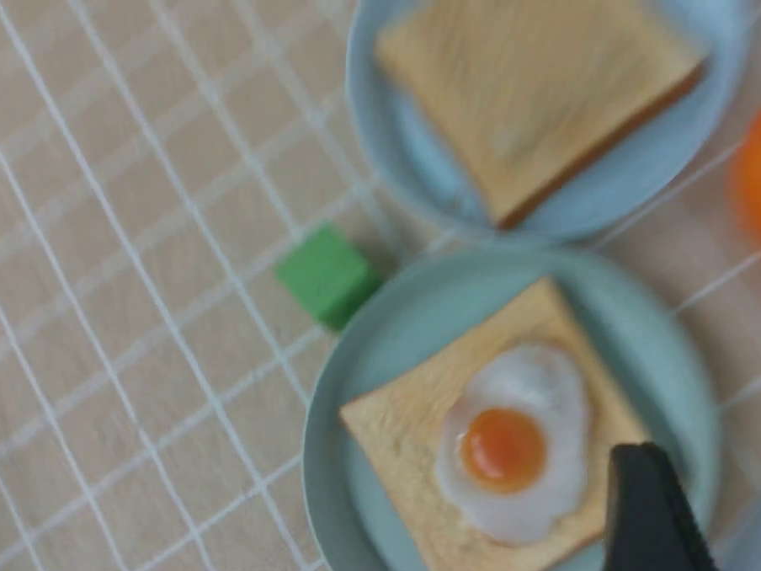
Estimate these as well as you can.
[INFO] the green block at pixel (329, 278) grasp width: 0.04 meters
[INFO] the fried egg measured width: 0.07 meters
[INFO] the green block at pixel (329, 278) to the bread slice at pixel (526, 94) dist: 0.12 meters
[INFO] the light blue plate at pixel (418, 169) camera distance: 0.39 meters
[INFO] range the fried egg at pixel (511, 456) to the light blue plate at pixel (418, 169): 0.15 meters
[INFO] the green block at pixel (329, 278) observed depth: 0.35 meters
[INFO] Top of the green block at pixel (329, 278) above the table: 0.03 meters
